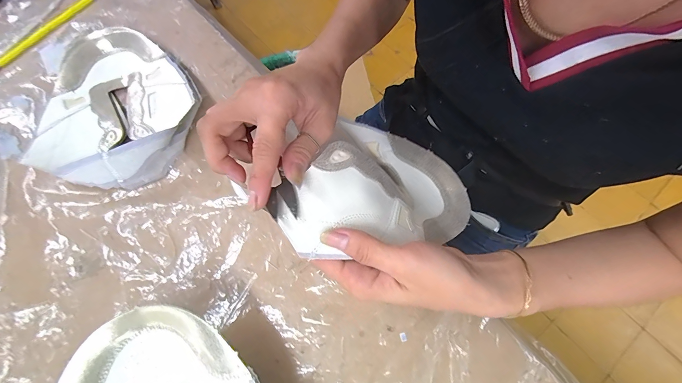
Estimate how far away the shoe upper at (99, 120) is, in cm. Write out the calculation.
Endpoints: (140, 32), (80, 184)
Actual span ≈ 18.7 cm
Span in pixels = √((140 − 80)² + (184 − 32)²) = 163 px
Focal length ≈ 300 px
Depth = focal length × actual span / span in pixels = 300 × 18.7 / 163 = 34.4 cm
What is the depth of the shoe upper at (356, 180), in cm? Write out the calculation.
Endpoints: (267, 203), (469, 203)
Actual span ≈ 18.9 cm
Span in pixels = 469 − 267 = 202 px
Depth = focal length × actual span / span in pixels = 300 × 18.9 / 202 = 28.1 cm
